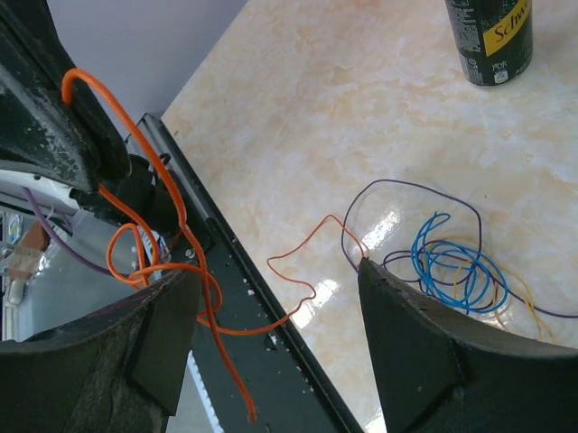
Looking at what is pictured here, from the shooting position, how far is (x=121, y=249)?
2.005 feet

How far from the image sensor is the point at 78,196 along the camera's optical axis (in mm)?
413

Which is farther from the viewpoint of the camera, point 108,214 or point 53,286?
point 53,286

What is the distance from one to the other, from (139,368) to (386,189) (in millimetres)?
317

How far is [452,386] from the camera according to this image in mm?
68

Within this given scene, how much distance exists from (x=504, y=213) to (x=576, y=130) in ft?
0.280

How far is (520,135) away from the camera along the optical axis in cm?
30.4

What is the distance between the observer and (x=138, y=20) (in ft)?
2.038

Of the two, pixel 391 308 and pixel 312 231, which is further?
pixel 312 231

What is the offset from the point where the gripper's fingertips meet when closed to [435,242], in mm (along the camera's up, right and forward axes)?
(0, 136, 168)

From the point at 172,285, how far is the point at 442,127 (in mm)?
323

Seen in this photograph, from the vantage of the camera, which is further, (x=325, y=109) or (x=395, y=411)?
(x=325, y=109)

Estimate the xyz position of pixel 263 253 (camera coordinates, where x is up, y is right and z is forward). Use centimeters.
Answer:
(-4.2, -3.1, 43.1)

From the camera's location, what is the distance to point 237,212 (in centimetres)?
48.1

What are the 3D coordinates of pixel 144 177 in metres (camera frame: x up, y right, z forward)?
(0.055, -0.187, 0.456)

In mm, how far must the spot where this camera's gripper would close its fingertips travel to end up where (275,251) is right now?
274

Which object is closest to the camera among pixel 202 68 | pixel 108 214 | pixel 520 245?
pixel 520 245

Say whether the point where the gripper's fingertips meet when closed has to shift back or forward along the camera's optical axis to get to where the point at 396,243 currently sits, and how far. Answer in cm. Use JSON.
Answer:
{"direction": "forward", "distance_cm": 18.9}

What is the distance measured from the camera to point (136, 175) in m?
0.446

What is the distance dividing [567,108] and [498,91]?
59mm

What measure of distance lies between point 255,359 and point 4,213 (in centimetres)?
104.1

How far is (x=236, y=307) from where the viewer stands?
424mm

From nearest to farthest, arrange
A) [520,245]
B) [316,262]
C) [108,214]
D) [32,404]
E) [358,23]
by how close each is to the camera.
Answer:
1. [32,404]
2. [520,245]
3. [316,262]
4. [108,214]
5. [358,23]

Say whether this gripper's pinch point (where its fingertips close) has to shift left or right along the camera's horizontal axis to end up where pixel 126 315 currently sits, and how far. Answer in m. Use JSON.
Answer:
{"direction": "left", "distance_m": 0.036}

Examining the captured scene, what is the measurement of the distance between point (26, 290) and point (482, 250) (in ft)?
2.980

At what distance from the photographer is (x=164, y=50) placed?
26.53 inches

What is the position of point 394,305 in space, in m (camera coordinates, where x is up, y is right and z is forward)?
(-0.025, 0.030, 0.102)
